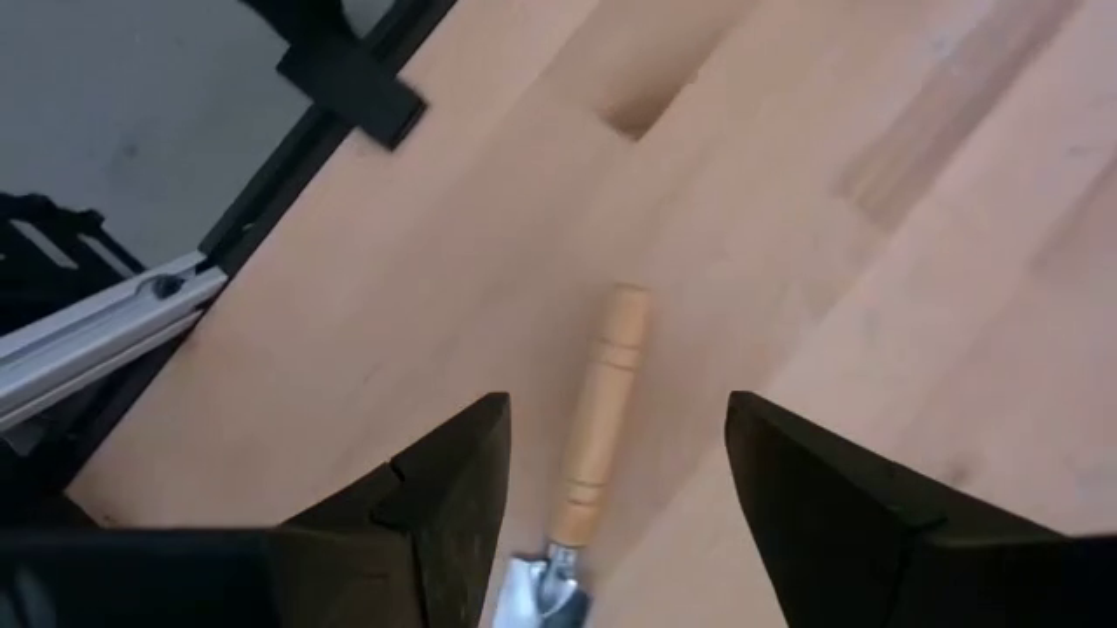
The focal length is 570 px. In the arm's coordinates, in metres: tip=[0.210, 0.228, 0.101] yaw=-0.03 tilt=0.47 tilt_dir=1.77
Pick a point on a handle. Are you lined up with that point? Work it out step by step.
Handle: pixel (615, 419)
Where the gripper would land: (622, 392)
Error right in the picture ≈ -0.003 m
Error up in the picture ≈ -0.010 m
Picture right, in the arm's axes = (cos(yaw), sin(yaw)) = (cos(-0.03), sin(-0.03)) = (1.000, -0.030)
Picture up, in the arm's axes = (-sin(yaw), cos(yaw)) = (0.030, 1.000)
Move = error right × picture right + error up × picture up = -0.003 × (1.000, -0.030) + (-0.010) × (0.030, 1.000) = (-0.003, -0.010) m
Goal = tip + move = (0.210, 0.228) + (-0.003, -0.010) = (0.207, 0.218) m
Distance to move = √((-0.003)² + (-0.010)²) = 0.010 m
Lined up (within 0.02 m)? 0.010 < 0.02, so yes
